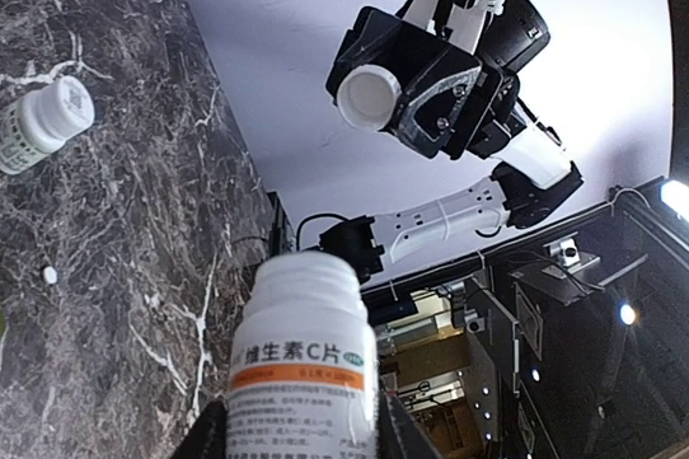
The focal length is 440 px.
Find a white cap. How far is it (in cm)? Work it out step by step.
Location: (370, 89)
Edge pixels: (355, 126), (378, 67)
Apparent size = √((378 − 355)² + (126 − 67)²) = 63 px
Actual size ≈ 3.0 cm
Distance from the camera = focal length × actual size ÷ apparent size = 440 × 3.0 ÷ 63 = 21.0 cm
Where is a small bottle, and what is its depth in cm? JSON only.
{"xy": [301, 388], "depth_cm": 7.4}
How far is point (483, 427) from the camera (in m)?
4.14
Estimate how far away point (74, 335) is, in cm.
18.9
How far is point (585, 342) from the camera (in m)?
3.65
